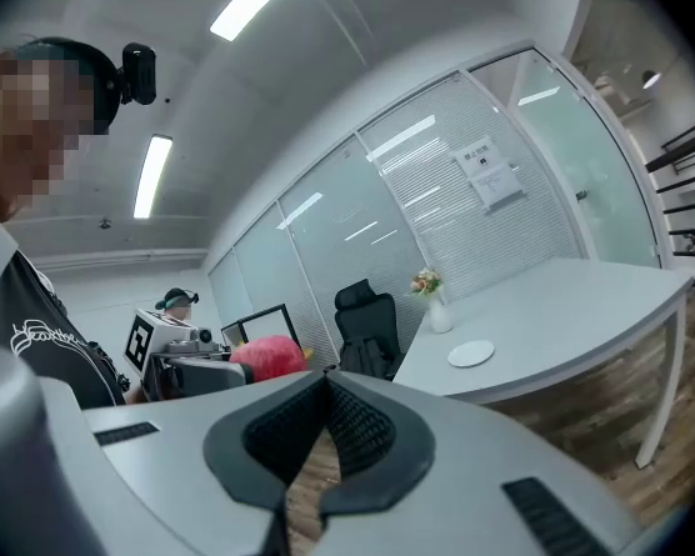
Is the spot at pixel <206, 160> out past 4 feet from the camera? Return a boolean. true
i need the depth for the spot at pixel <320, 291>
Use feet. ~6.1 feet
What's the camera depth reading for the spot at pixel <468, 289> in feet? ~4.1 feet
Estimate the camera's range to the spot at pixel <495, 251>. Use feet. ~3.7 feet
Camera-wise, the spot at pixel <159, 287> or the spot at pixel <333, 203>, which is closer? the spot at pixel <333, 203>
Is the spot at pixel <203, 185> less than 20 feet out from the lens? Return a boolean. true
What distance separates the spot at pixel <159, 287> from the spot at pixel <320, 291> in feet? ~9.7 feet
